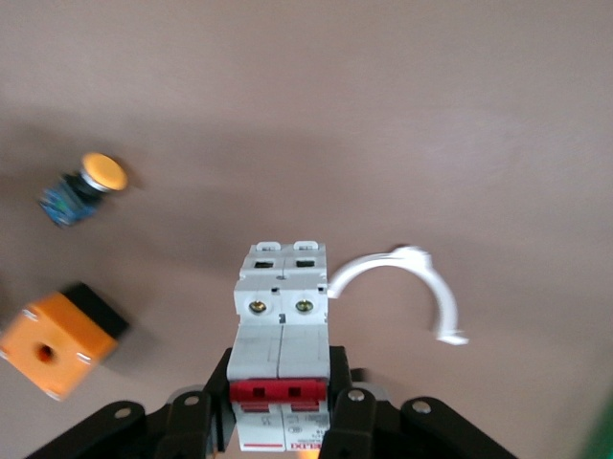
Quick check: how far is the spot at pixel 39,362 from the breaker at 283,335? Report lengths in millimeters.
349 millimeters
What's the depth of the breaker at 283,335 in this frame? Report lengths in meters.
0.138 meters
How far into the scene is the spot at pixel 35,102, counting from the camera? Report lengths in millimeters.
367 millimeters
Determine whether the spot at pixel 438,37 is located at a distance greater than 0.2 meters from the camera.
Yes
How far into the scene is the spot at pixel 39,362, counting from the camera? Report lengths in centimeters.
35.9 centimeters
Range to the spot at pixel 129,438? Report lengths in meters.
0.103 meters
